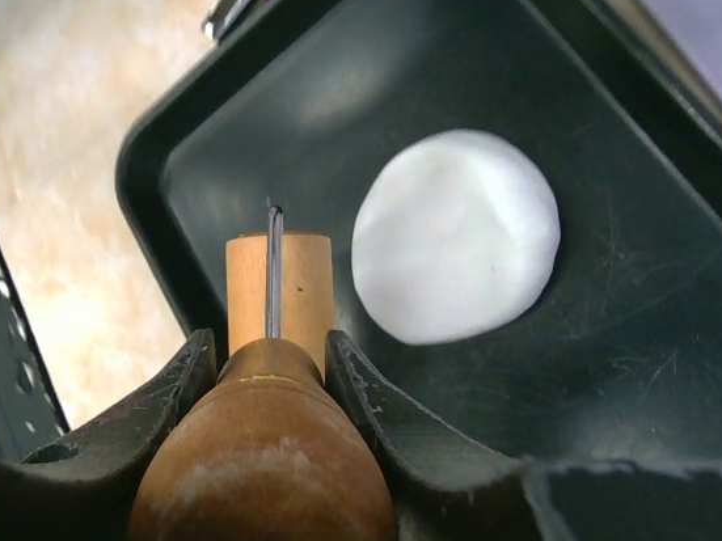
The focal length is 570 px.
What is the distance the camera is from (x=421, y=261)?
25.4 cm

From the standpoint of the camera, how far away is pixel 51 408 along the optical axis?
0.342 m

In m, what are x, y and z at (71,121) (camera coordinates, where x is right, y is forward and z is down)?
(-0.191, 0.350, -0.099)

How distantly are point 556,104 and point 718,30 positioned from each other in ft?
0.211

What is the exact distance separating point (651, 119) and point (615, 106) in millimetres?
17

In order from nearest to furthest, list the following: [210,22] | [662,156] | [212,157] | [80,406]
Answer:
1. [662,156]
2. [210,22]
3. [212,157]
4. [80,406]

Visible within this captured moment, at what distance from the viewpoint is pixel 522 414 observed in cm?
26.0

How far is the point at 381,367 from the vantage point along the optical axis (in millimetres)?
280

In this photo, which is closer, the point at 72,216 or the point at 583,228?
the point at 583,228

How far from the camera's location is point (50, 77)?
0.357 meters

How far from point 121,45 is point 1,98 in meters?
0.110

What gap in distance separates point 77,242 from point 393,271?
0.699ft

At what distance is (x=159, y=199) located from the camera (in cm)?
31.9

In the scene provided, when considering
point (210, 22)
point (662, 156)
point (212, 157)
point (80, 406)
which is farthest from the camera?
point (80, 406)

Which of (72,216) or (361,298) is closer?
(361,298)

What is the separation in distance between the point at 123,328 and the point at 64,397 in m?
0.066

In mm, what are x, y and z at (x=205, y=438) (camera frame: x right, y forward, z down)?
(-21, 74, 23)

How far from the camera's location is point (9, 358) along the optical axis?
0.355 meters

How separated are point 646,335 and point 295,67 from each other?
0.692ft

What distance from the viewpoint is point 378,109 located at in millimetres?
288

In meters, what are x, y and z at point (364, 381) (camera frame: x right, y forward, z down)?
(0.000, 0.109, 0.021)

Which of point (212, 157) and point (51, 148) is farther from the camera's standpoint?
point (51, 148)

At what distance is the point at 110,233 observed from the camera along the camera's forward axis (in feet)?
1.102
